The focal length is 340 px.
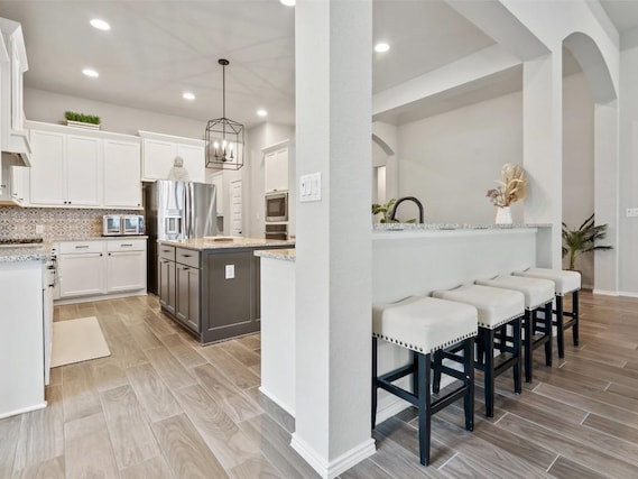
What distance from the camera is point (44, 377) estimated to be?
2144 mm

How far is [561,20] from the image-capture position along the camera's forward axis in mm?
3216

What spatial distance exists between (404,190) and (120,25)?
549cm

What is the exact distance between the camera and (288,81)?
16.1ft

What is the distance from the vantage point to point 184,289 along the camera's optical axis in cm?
344

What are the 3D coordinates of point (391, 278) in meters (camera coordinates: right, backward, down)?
(0.40, -1.86, 0.21)

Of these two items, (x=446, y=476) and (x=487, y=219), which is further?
(x=487, y=219)

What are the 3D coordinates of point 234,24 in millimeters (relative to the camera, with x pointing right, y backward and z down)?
(-848, -3520, -2186)

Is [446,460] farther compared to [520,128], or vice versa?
[520,128]

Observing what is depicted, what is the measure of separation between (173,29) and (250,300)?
9.49 feet

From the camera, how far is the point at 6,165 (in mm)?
3562

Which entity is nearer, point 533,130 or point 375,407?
point 375,407

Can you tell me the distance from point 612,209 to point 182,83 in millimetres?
6234

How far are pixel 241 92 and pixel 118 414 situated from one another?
462 centimetres

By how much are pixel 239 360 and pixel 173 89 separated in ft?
13.9

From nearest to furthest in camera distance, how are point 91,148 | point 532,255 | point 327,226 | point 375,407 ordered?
point 327,226, point 375,407, point 532,255, point 91,148

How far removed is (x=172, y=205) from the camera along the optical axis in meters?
5.31

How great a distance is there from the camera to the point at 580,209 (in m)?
5.10

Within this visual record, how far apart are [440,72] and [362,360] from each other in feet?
14.6

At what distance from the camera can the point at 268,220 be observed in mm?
6448

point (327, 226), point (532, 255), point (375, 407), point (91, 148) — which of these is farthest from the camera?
point (91, 148)

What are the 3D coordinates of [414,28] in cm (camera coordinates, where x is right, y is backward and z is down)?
(104, -368, -228)

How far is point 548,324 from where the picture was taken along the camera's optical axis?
2.40 metres
